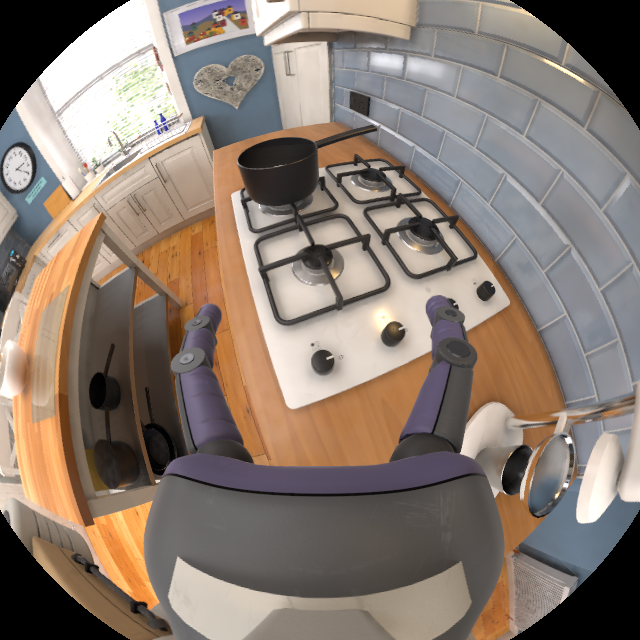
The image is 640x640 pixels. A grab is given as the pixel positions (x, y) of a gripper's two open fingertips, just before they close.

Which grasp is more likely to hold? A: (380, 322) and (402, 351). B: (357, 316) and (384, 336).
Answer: A

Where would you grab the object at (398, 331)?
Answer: [[378, 325], [404, 346]]

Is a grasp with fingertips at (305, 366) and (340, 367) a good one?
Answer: Yes

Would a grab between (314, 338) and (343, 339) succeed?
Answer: No

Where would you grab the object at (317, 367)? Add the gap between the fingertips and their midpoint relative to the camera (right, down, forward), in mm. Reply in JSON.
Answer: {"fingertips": [[305, 364], [340, 364]], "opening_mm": 53, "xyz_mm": [5, 68, 336]}

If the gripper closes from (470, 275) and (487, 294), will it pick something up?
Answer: No

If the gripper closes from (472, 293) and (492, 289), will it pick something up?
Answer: Yes

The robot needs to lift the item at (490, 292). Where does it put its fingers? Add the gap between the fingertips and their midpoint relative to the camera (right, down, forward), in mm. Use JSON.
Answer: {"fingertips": [[475, 283], [491, 303]], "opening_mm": 54, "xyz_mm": [338, -55, 375]}

